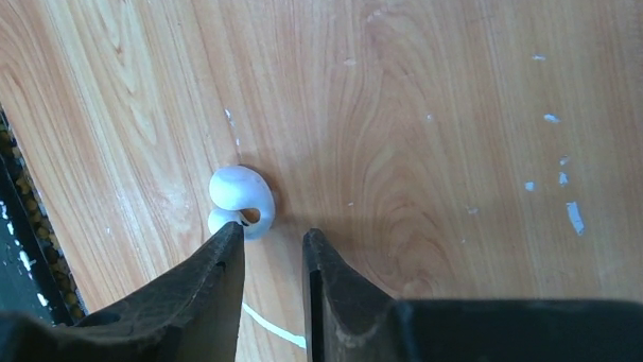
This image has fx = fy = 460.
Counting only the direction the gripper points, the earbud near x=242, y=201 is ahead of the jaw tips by 0.9cm.
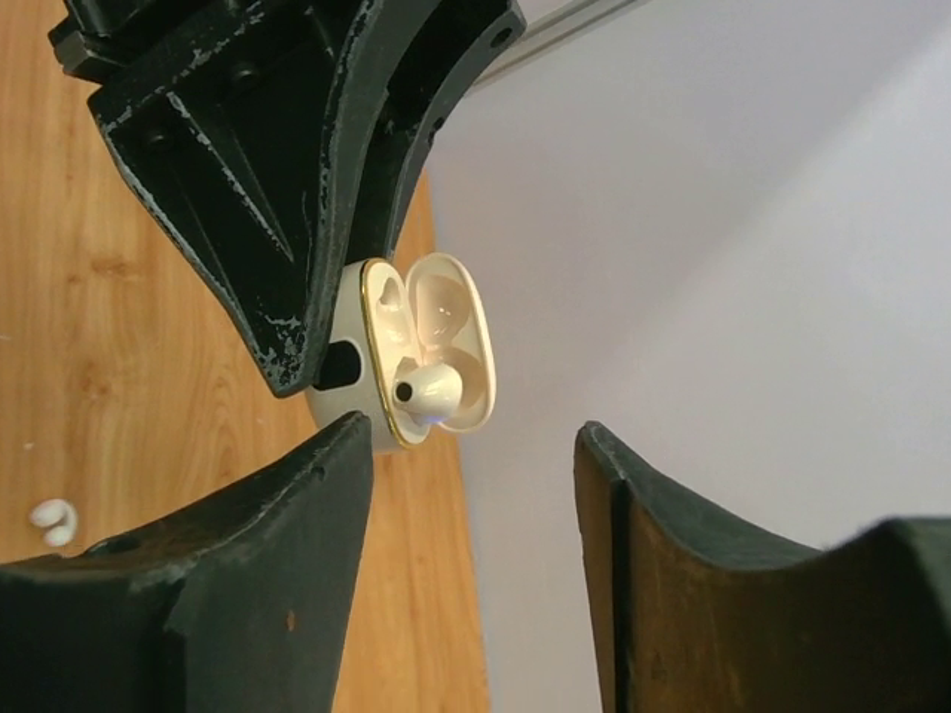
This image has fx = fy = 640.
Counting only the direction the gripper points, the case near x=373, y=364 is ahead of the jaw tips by 2.2cm.
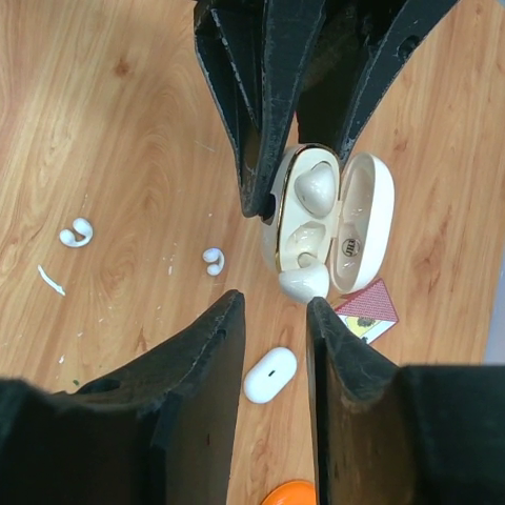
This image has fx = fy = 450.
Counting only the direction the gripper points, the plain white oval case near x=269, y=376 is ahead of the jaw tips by 12.3cm.
